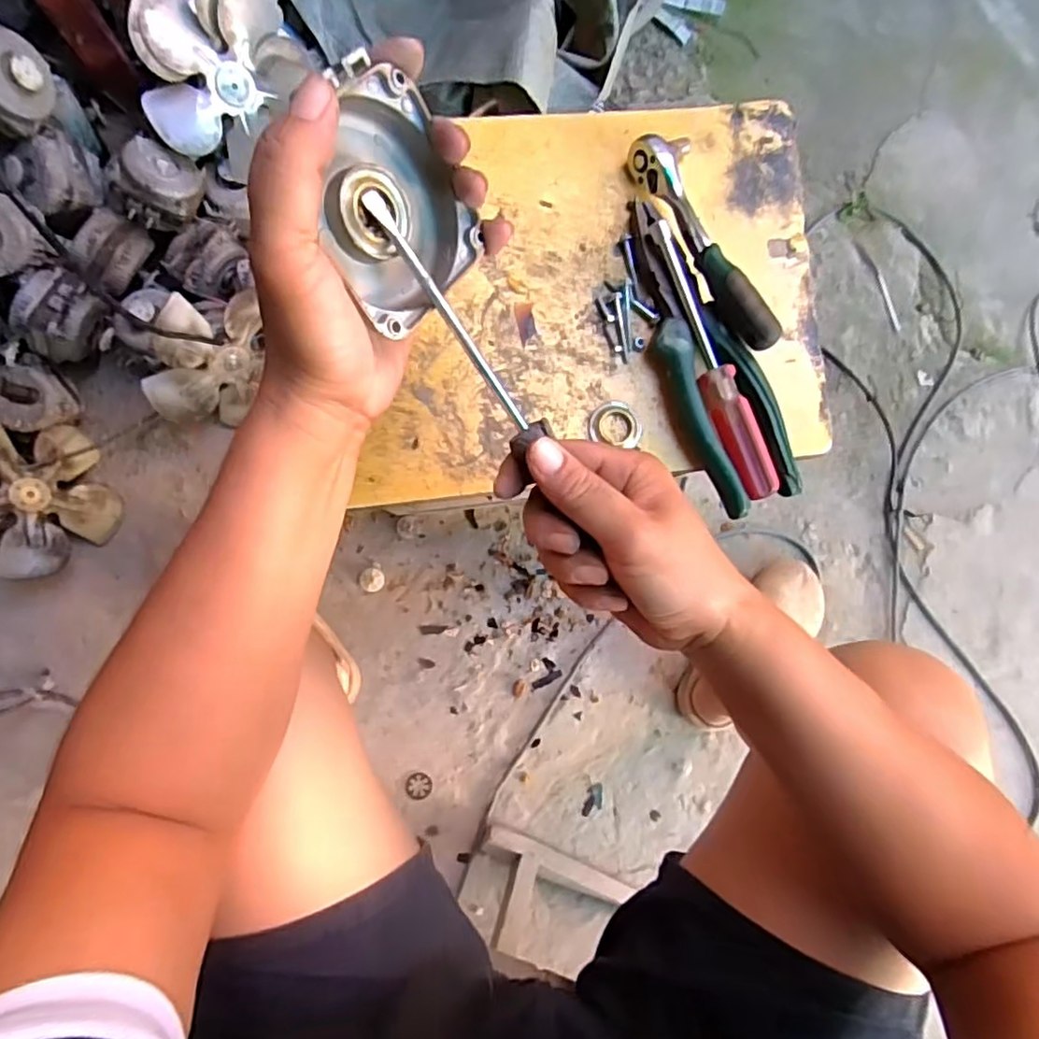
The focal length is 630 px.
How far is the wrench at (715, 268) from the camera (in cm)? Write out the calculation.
Edges: (637, 138), (764, 351)
Physical span across the line of sight ≈ 15.2 cm
Apparent span = √((764 − 637)² + (351 − 138)²) = 248 px
Depth = focal length × physical span / apparent span = 630 × 15.2 / 248 = 38.6 cm
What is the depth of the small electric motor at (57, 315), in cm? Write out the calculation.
Edges: (8, 315), (106, 315)
Physical span across the line of sight ≈ 11.1 cm
Apparent span = 106 − 8 = 98 px
Depth = focal length × physical span / apparent span = 630 × 11.1 / 98 = 71.4 cm
